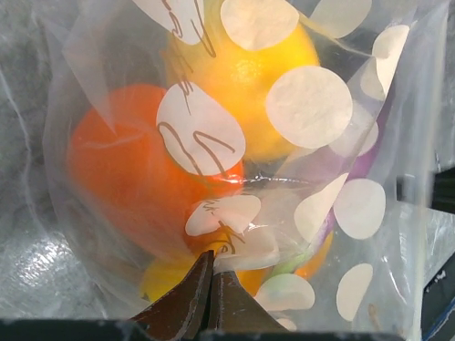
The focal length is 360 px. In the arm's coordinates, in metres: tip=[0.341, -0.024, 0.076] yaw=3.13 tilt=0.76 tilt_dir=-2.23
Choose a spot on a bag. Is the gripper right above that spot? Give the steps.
Bag: at (244, 129)
Going straight down, the gripper lands at: (162, 220)
Offset right in the image ≈ 0.014 m
Offset up in the image ≈ 0.054 m
Image right, in the arm's axes = (cos(yaw), sin(yaw)) = (cos(3.13), sin(3.13)) = (-1.000, 0.012)
Image up, in the arm's axes = (-sin(yaw), cos(yaw)) = (-0.012, -1.000)
Move = offset right × image right + offset up × image up = 0.014 × (-1.000, 0.012) + 0.054 × (-0.012, -1.000) = (-0.015, -0.054) m
Goal = tip + move = (0.341, -0.024) + (-0.015, -0.054) = (0.326, -0.078) m
Distance to move = √((-0.015)² + (-0.054)²) = 0.056 m
Lined up (within 0.02 m)? 0.056 ≥ 0.02, so no
